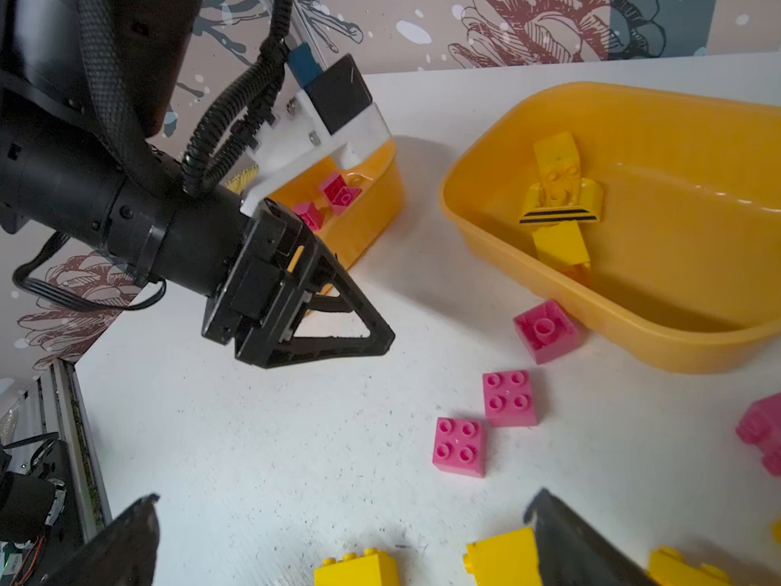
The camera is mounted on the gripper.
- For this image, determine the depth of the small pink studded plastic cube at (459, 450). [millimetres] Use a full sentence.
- The depth of the small pink studded plastic cube at (459, 450) is 257 millimetres.
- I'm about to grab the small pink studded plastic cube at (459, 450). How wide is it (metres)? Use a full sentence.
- A gripper closing on the small pink studded plastic cube at (459, 450) needs an opening of about 0.034 metres.
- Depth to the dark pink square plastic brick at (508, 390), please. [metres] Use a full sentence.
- The dark pink square plastic brick at (508, 390) lies at roughly 0.266 metres from the camera.
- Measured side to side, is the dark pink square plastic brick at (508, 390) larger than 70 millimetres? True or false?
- False.
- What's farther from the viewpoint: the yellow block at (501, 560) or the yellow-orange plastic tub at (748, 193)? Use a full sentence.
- When the yellow block at (501, 560) and the yellow-orange plastic tub at (748, 193) are compared by camera distance, the farther is the yellow-orange plastic tub.
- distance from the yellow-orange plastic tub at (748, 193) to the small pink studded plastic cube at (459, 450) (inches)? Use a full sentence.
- Going straight from the yellow-orange plastic tub at (748, 193) to the small pink studded plastic cube at (459, 450) covers 10.4 inches.
